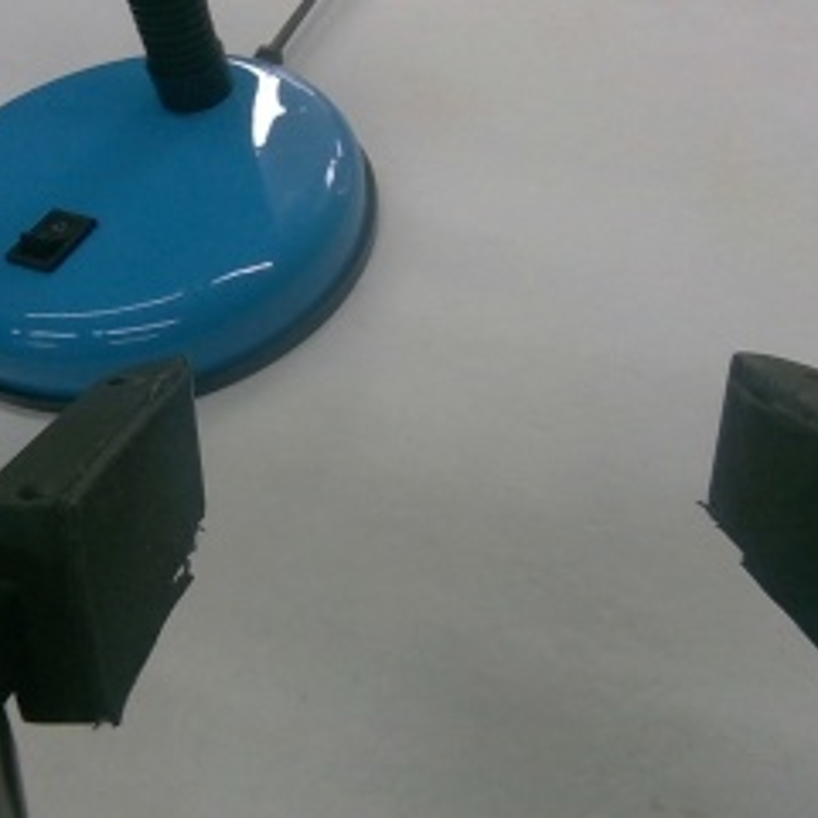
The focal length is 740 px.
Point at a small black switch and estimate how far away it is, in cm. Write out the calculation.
Position in the image: (52, 240)
Endpoints: (26, 265), (74, 217)
Apparent size = sqrt((74 - 26)^2 + (265 - 217)^2) = 68 px
Physical size ≈ 1.9 cm
Distance = focal length * physical size / apparent size = 740 * 1.9 / 68 = 20.7 cm
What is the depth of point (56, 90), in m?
0.240
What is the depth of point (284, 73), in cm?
24.0
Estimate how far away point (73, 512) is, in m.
0.069
